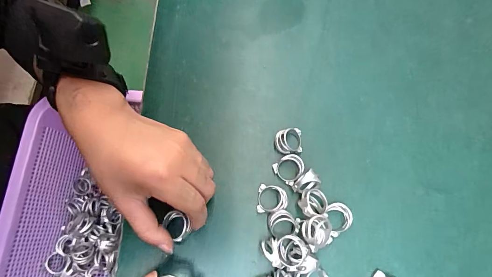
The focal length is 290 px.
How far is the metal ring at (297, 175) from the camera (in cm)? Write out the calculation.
Opposite edges: (299, 156), (279, 178)
True size ≈ 2.6 cm
Apparent size = √((299 − 279)² + (178 − 156)²) = 30 px
Distance from the camera = focal length × true size ÷ apparent size = 290 × 2.6 ÷ 30 = 25.1 cm
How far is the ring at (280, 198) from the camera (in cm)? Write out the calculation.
Opposite edges: (257, 198), (287, 198)
True size ≈ 2.6 cm
Apparent size = 287 − 257 = 30 px
Distance from the camera = focal length × true size ÷ apparent size = 290 × 2.6 ÷ 30 = 25.1 cm
